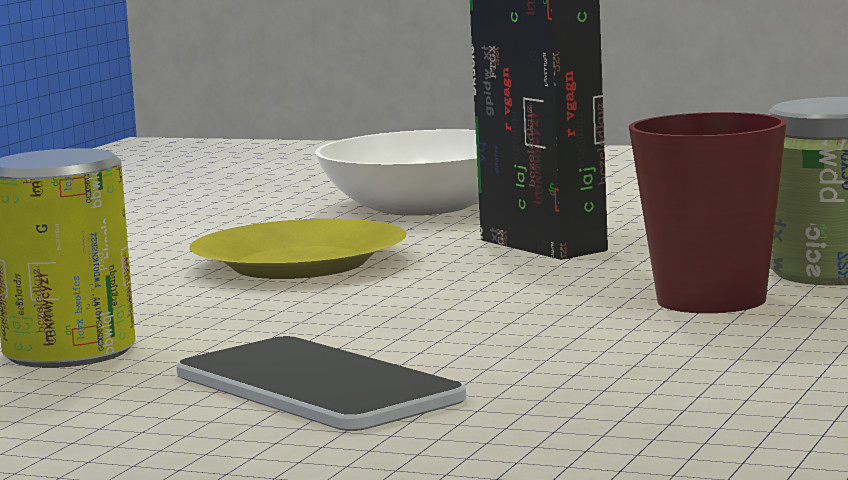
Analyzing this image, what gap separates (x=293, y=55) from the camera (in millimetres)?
4953

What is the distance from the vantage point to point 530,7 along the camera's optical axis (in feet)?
4.429

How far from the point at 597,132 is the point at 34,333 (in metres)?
0.404

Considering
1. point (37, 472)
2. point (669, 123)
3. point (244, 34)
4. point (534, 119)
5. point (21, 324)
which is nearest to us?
point (37, 472)

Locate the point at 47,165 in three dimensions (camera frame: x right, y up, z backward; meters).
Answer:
(-0.202, 0.040, -1.146)

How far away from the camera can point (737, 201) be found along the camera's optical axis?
118.4cm

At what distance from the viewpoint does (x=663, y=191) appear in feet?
3.916

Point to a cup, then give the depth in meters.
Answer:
(709, 206), 1.184 meters

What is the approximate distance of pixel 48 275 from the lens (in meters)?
1.145

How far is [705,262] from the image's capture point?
1195 mm

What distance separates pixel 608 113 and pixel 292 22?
0.839 m

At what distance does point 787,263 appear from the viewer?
1265 millimetres

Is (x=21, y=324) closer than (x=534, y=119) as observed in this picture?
Yes

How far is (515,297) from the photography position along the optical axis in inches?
49.93

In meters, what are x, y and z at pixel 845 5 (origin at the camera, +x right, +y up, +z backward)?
(0.831, 0.462, -4.200)

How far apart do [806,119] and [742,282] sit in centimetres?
11.1

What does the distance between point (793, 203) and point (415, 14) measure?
353.6 centimetres

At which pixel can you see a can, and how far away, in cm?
[64, 259], 114.4 cm

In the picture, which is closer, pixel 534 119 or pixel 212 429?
pixel 212 429
